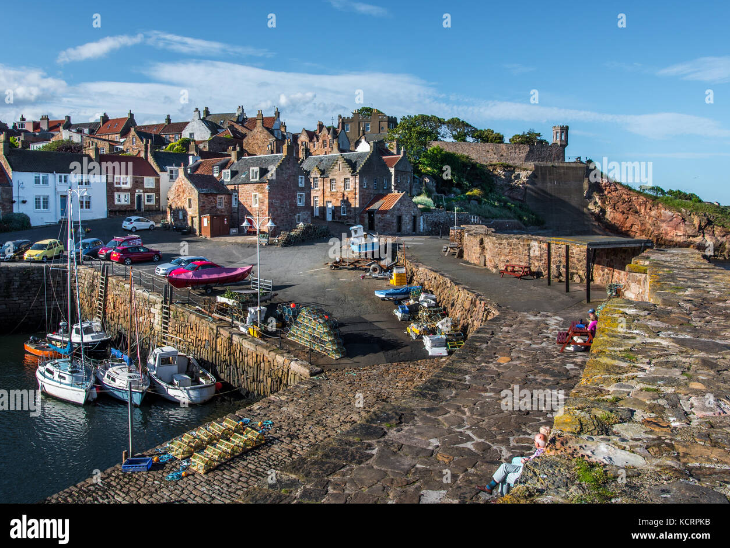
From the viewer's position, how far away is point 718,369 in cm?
560

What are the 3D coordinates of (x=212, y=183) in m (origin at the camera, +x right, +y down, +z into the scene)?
(-12.60, -7.42, 43.73)

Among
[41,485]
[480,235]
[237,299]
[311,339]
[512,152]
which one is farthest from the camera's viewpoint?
[512,152]

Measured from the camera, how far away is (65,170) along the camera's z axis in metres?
46.1

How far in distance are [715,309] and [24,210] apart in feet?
161

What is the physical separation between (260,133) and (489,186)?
1194 inches

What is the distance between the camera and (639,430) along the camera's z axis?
14.6 feet

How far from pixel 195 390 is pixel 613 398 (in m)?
16.3

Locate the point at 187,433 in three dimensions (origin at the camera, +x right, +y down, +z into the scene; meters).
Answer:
(-4.51, 4.05, 13.45)

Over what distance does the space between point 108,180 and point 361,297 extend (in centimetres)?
3501

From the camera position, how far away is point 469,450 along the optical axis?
5.87m

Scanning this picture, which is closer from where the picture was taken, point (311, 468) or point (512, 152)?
point (311, 468)

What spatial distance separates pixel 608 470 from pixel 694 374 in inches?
93.6

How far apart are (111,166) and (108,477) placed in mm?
43450

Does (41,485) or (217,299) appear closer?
(41,485)

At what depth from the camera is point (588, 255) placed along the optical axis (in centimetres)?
1618

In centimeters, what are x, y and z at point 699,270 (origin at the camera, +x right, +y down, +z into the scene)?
(795, -8, 1271)

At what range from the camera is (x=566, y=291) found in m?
17.5

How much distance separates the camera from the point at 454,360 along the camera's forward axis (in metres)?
9.53

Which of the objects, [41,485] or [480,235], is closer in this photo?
[41,485]

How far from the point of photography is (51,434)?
1688cm

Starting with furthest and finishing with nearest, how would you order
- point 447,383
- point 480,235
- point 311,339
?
point 480,235, point 311,339, point 447,383

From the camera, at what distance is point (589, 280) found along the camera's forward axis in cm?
1561
